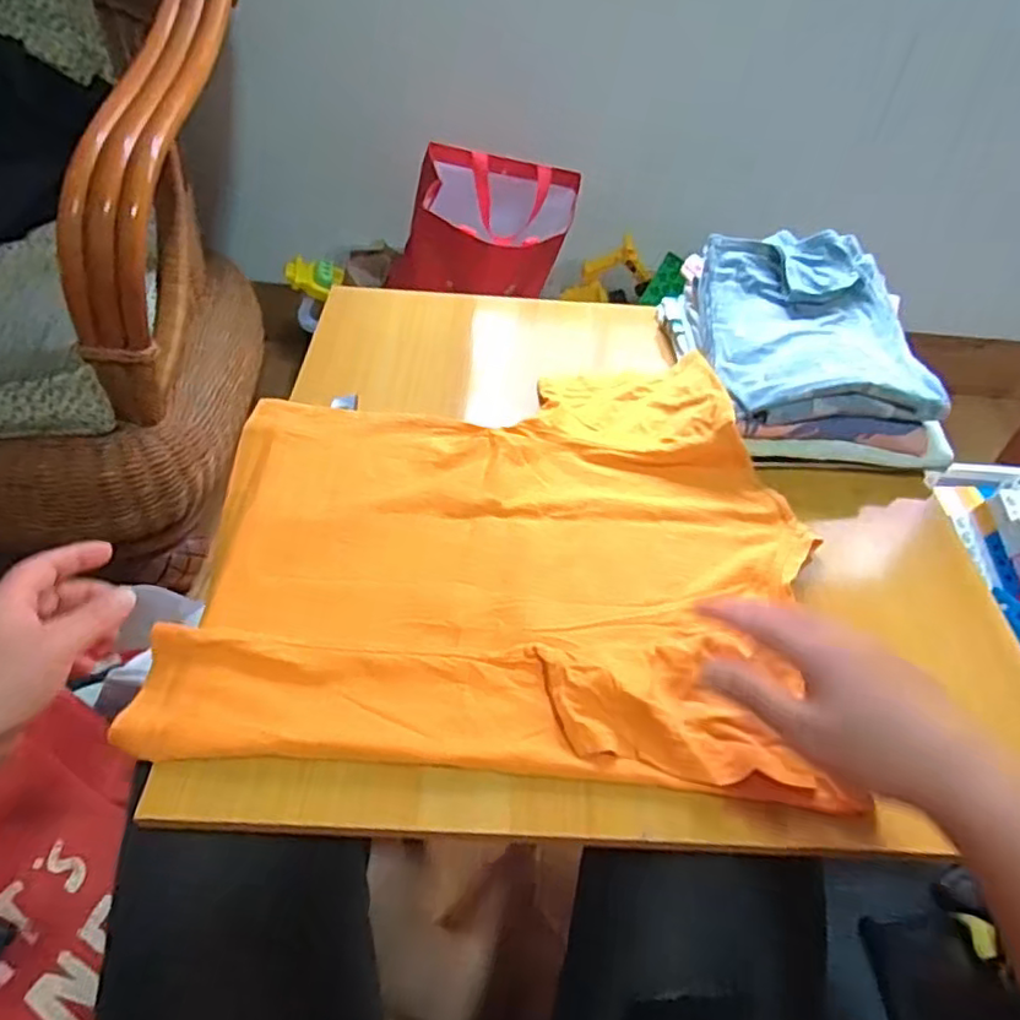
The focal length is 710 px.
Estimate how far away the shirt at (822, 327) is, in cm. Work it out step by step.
Edges: (708, 240), (947, 415)
True size ≈ 28.4 cm
Apparent size = √((947 − 708)² + (415 − 240)²) = 296 px
Depth = focal length × true size / apparent size = 710 × 28.4 / 296 = 68.1 cm
